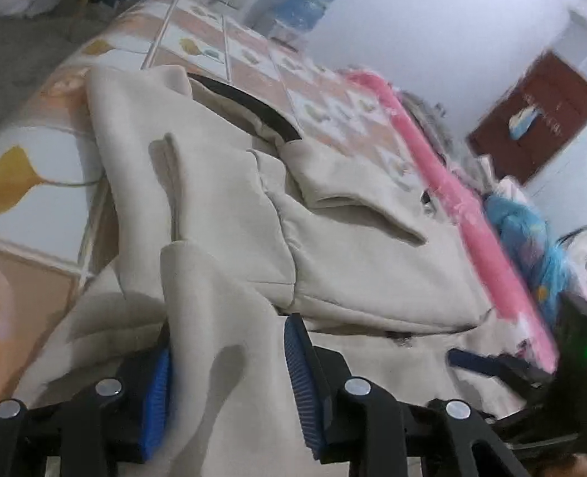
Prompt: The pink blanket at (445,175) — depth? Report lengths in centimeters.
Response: 68.1 centimetres

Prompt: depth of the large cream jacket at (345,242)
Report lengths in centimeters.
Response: 26.9 centimetres

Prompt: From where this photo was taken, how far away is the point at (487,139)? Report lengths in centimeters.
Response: 284.1 centimetres

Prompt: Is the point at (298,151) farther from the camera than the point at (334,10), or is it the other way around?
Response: the point at (334,10)

